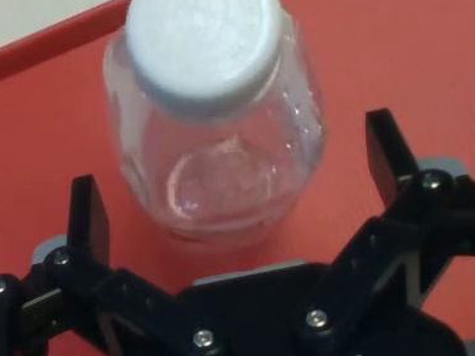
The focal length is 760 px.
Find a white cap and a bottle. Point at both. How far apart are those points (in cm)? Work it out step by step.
White cap: pixel (206, 15), depth ≈ 15.3 cm
Bottle: pixel (214, 100), depth ≈ 15.4 cm
Difference across the image ≈ 1.6 cm
Depth difference = 15.4 - 15.3 = 0.1 cm
Straight-line distance = √(difference across the image² + depth difference²) = √(1.6² + 0.1²) = 1.6 cm
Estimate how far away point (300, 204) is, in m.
0.376
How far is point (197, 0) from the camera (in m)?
0.153
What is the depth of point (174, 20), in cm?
15.4
